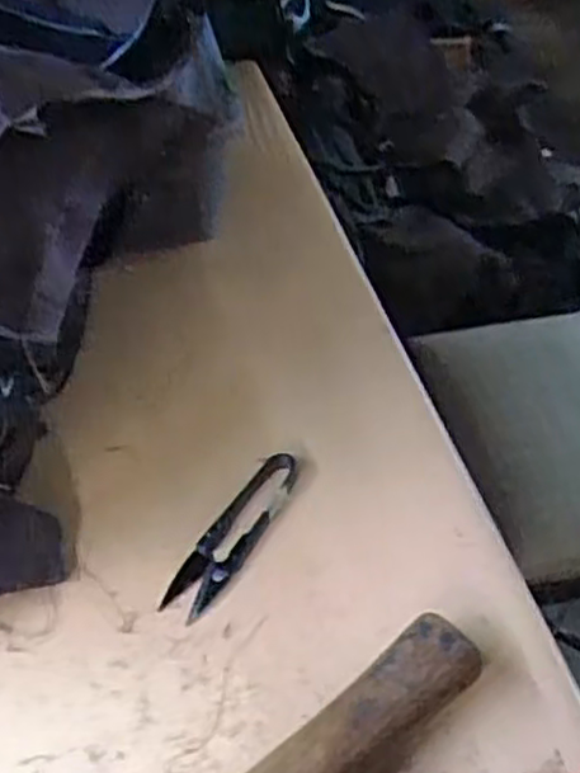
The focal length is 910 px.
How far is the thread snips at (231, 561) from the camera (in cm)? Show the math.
Edge pixels: (280, 453), (162, 611)
Physical size ≈ 9.4 cm
Size in the image = √((280 - 162)² + (611 - 453)²) = 197 px
Depth = focal length × physical size / size in the image = 910 × 9.4 / 197 = 43.4 cm
